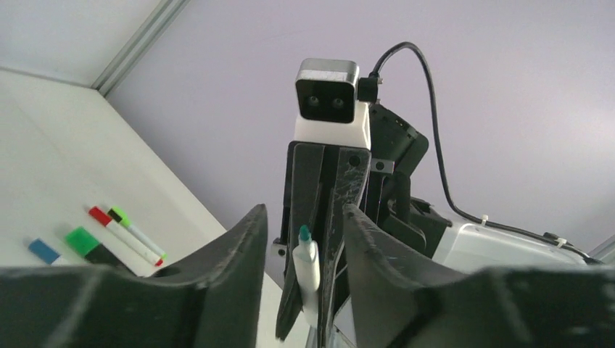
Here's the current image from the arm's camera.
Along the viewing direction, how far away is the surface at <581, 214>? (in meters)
Approx. 0.646 m.

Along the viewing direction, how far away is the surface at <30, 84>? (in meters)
Approx. 0.525 m.

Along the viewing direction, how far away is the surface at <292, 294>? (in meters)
Approx. 0.168 m.

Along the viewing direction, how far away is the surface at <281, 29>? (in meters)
Approx. 0.683 m.

